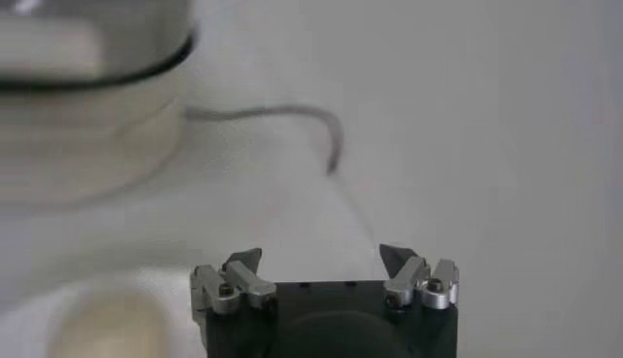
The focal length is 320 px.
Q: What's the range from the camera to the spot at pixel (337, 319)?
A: The spot at pixel (337, 319) sits about 0.136 m away.
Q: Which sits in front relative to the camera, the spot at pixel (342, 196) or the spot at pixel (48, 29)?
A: It looks like the spot at pixel (48, 29) is nearer.
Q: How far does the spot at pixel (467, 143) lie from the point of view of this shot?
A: Around 0.475 m.
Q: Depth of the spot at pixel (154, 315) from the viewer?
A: 0.282 m, roughly.
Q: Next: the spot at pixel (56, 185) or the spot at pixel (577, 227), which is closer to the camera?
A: That would be the spot at pixel (56, 185).
